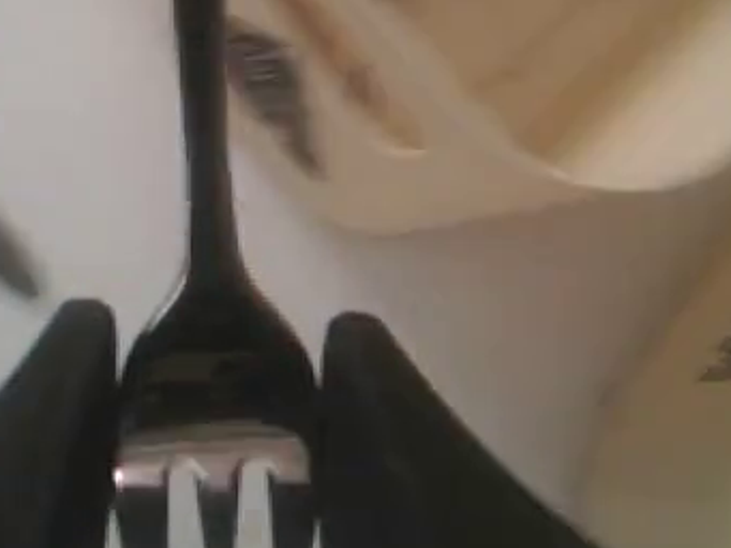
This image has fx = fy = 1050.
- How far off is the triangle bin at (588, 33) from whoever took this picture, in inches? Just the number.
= 17.6
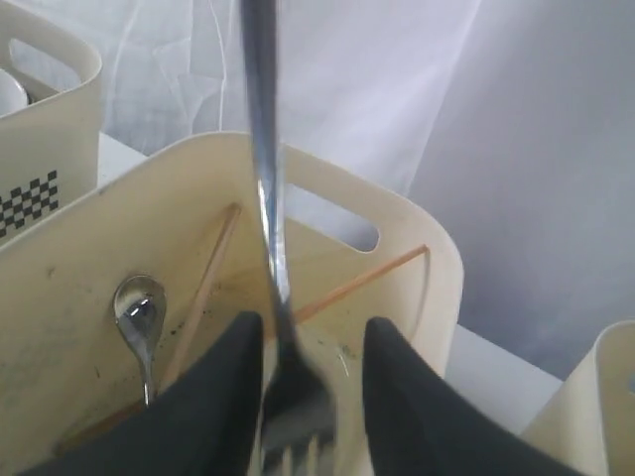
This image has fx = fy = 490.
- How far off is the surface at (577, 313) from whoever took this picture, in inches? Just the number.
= 17.8
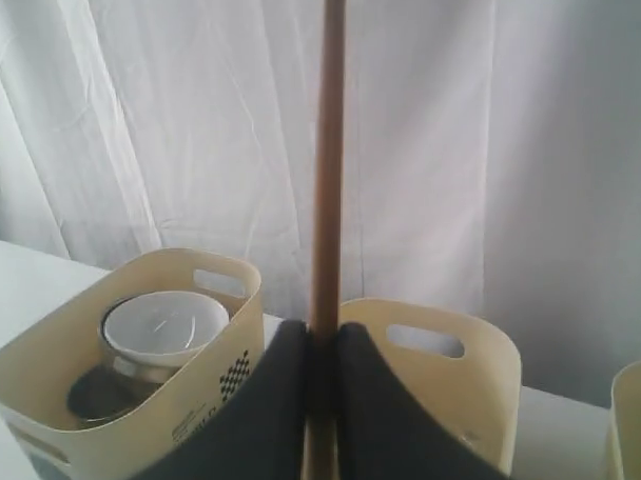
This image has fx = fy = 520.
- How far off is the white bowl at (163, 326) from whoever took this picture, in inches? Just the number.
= 21.6
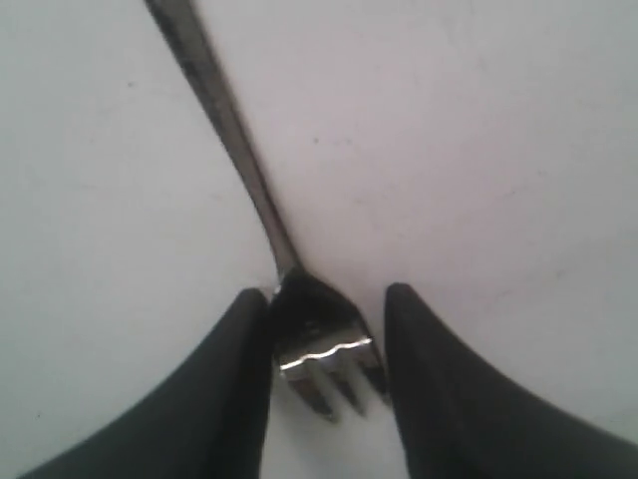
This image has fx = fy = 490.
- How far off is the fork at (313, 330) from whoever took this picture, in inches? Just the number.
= 4.9
